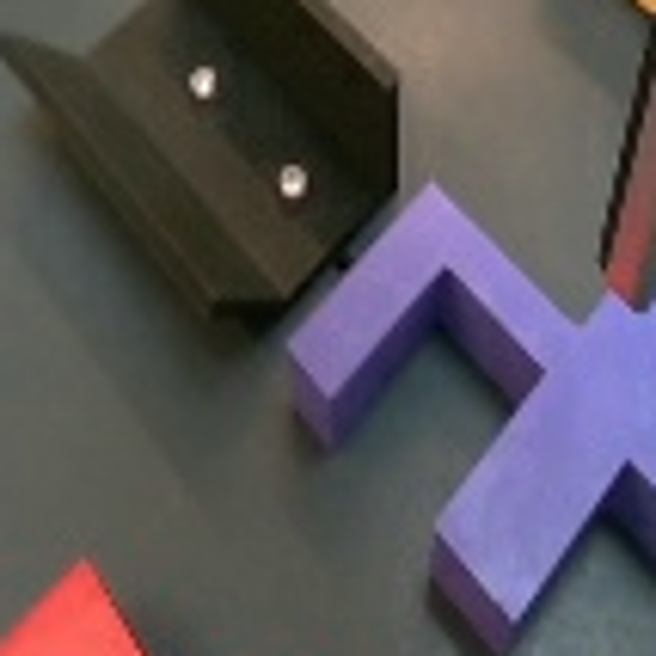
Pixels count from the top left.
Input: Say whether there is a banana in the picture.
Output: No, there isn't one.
Input: What's the z-distance of the black fixture at (223, 137) from the camera? (Unit: millimetres) Return JSON.
Output: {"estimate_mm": 360}
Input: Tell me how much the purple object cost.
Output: The photo can't show what the purple object cost.
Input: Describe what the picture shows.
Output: A dark angled bracket-like piece with two shiny round fasteners sits beside a purple branching block on a dark grey surface, with parts of red objects at the edges.
Input: What's the straight distance from the black fixture at (223, 137) over to the spot at (229, 573)? (Unit: millimetres) Return JSON.
Output: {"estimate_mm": 125}
Input: Depth of the spot at (542, 223) from the viewer? (Unit: millimetres) Return JSON.
Output: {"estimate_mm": 348}
